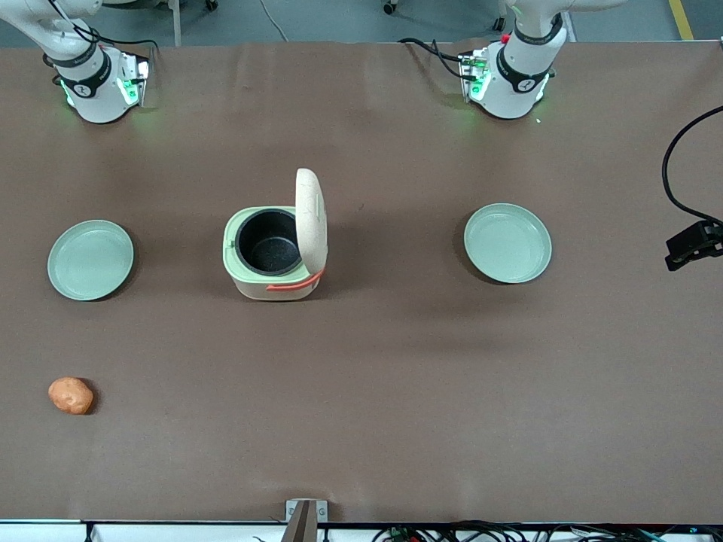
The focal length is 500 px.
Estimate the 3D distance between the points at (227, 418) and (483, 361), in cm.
55.3
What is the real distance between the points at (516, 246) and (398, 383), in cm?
42.4
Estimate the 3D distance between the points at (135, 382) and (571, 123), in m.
1.231
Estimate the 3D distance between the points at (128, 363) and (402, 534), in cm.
65.3
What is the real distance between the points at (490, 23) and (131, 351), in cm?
232.3
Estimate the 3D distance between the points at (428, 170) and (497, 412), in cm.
58.3
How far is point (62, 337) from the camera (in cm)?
109.6
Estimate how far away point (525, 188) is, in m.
1.203
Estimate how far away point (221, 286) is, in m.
1.129
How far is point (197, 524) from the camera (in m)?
0.966
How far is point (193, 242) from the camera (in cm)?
116.8
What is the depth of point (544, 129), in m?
1.252
